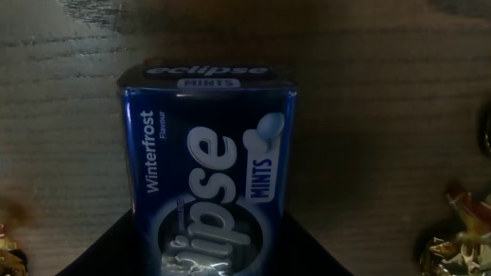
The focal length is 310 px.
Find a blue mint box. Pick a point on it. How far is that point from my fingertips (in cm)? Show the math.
Where the fingertips would meet: pixel (215, 209), depth ≈ 9.9 cm
Blue mint box: pixel (209, 159), depth ≈ 6.7 cm
Ahead = object depth - fingertip depth = 6.7 - 9.9 = -3.2 cm
Right of the fingertips ≈ -0.1 cm
Down from the fingertips ≈ -2.1 cm
Straight-line distance = sqrt(ahead^2 + right^2 + down^2) = sqrt((-3.2)^2 + (-0.1)^2 + (-2.1)^2) = 3.8 cm
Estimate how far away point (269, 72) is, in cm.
7.6
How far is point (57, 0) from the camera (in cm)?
8.1
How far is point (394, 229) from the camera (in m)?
0.110
